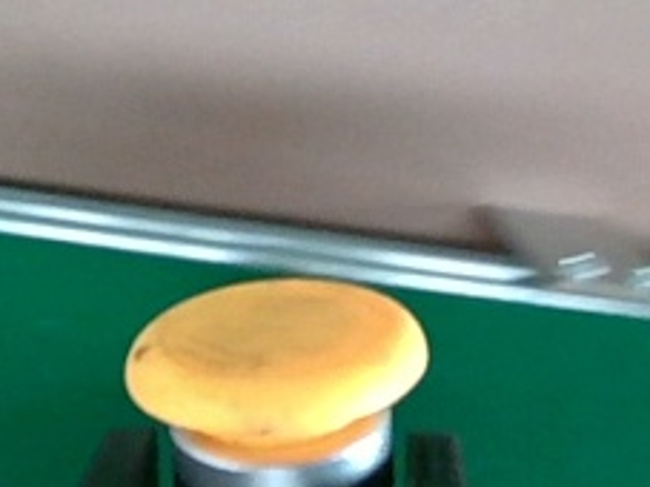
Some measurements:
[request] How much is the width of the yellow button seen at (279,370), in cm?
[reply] Somewhere near 3.8 centimetres.
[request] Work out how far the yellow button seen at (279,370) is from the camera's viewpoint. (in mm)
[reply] About 138 millimetres from the camera.
